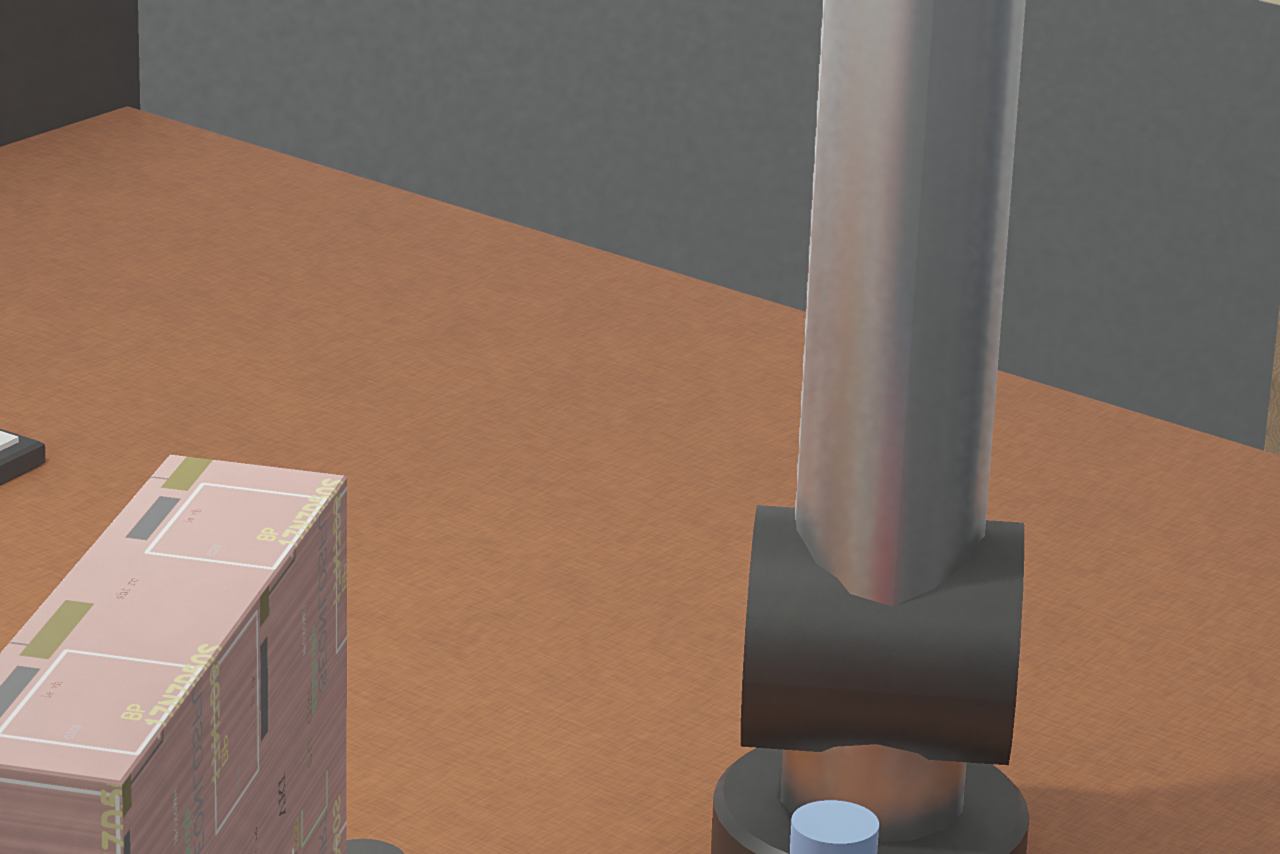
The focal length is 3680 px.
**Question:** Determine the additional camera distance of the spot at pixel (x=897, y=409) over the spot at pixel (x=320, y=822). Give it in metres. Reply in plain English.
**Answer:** Roughly 0.29 metres.

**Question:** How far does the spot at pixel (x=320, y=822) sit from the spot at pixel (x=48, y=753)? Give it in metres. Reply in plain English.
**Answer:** approx 0.20 metres

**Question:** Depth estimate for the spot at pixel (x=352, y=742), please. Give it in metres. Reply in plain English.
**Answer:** The camera is 1.63 metres from the spot at pixel (x=352, y=742).

